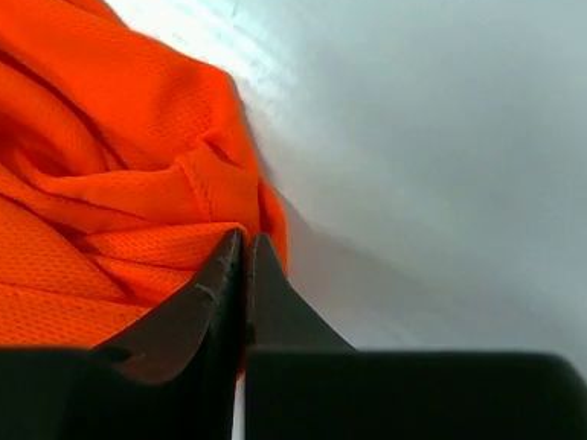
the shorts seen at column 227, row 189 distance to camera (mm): 167
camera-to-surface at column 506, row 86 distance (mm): 166
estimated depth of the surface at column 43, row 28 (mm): 159
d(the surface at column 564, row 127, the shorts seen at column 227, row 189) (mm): 97
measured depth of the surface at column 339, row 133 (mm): 171
